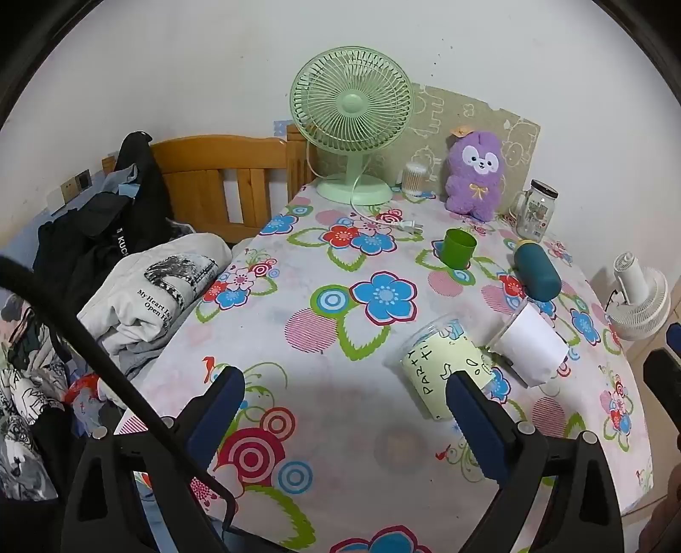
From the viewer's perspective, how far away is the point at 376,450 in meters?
0.188

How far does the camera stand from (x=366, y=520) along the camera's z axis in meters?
0.143

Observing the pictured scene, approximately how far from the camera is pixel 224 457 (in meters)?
0.169

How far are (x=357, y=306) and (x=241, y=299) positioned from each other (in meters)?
0.141

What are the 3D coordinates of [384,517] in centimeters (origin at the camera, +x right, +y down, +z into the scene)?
(3.1, 16.7, 14.5)

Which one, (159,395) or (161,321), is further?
(161,321)

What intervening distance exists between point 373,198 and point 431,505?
532 mm

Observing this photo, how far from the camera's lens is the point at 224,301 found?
0.297m

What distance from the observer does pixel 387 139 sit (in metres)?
0.418

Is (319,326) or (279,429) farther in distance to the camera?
(319,326)

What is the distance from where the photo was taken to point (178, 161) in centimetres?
63.8

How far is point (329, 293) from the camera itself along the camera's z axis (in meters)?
0.320

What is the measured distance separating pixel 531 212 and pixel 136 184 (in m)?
1.061

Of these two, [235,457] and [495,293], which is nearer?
[235,457]

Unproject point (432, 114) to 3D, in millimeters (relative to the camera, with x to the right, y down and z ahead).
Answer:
(214, -438, 489)

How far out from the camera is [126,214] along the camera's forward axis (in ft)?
1.786

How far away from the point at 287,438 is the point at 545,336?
0.263m
